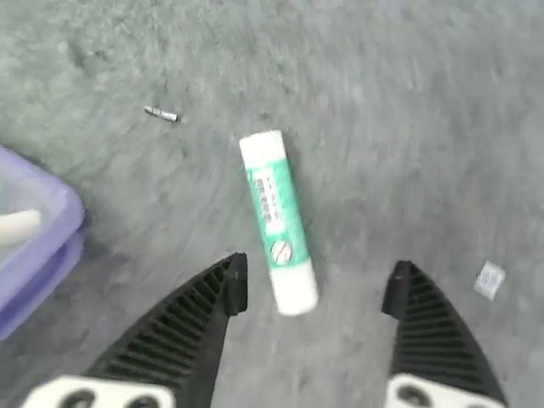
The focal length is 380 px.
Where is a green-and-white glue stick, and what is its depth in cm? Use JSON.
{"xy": [278, 221], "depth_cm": 18.9}
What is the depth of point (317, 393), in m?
0.208
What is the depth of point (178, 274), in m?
0.196
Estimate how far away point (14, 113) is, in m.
0.183
